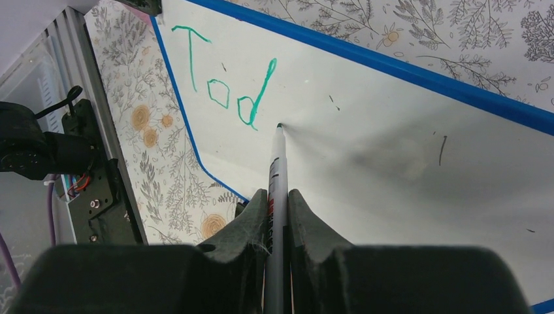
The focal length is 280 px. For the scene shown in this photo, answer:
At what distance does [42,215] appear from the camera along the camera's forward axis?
19.81 inches

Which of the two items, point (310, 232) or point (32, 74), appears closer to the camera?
point (310, 232)

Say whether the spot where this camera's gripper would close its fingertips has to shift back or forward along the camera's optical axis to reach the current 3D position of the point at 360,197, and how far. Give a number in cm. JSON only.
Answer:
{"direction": "forward", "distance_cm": 4.1}

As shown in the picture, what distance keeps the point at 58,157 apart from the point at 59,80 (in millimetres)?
212

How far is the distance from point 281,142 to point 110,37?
470mm

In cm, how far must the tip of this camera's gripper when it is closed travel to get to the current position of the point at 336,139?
5.0

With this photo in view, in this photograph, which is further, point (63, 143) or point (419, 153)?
point (63, 143)

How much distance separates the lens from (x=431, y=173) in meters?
0.147

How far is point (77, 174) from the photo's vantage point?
44.7cm

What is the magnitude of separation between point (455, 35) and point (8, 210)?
0.793 meters

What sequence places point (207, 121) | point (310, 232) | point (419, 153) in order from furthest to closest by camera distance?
1. point (207, 121)
2. point (419, 153)
3. point (310, 232)

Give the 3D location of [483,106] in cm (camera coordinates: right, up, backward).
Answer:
(8.4, 2.2, -11.5)

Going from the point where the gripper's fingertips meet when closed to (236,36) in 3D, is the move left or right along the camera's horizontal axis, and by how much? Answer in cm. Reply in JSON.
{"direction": "left", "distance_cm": 2.4}

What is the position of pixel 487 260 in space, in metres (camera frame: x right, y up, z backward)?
(0.024, -0.012, -0.033)

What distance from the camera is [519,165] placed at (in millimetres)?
120

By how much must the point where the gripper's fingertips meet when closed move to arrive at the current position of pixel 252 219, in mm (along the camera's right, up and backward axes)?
(-9, -3, 48)

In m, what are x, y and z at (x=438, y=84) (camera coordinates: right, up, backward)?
(0.067, 0.032, -0.119)

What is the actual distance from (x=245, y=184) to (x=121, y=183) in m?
0.250

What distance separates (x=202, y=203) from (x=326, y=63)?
11.23 inches

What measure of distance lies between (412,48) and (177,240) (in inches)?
14.53

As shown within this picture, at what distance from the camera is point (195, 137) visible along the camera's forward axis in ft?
0.994

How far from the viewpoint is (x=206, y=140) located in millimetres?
292

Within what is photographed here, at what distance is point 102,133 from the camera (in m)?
0.462

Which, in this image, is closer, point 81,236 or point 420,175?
point 420,175

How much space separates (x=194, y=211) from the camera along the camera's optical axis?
37.7 centimetres

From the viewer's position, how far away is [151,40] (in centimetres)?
44.2

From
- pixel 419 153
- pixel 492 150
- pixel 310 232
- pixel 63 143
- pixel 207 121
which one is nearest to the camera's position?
pixel 310 232
